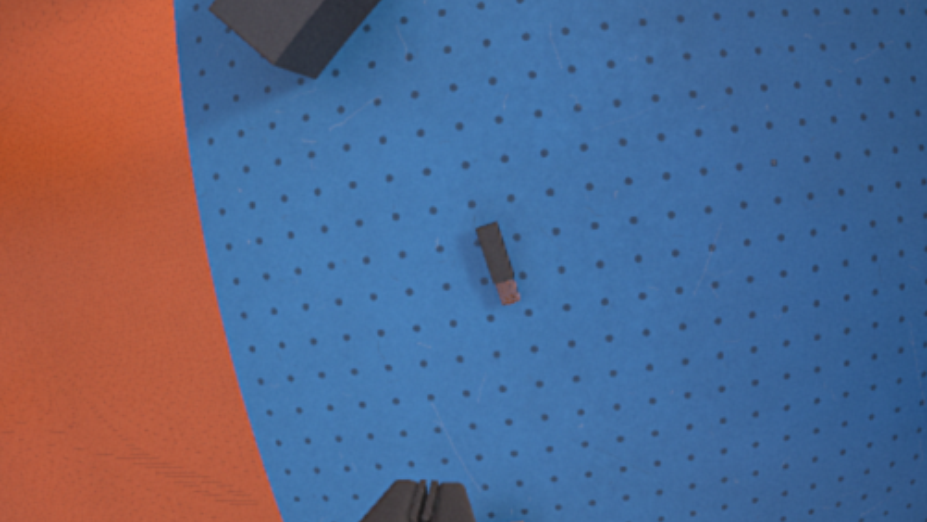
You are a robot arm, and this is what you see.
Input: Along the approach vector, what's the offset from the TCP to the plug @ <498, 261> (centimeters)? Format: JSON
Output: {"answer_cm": 25.8}
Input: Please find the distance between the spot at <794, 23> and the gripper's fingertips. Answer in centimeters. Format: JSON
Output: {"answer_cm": 37.4}
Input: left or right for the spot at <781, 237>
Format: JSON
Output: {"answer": "right"}
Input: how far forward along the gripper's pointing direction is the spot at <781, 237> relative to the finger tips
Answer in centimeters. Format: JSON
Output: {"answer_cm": 26.5}
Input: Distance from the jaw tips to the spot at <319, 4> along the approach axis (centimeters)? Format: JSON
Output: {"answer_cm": 20.2}
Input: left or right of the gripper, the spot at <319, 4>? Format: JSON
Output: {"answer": "left"}
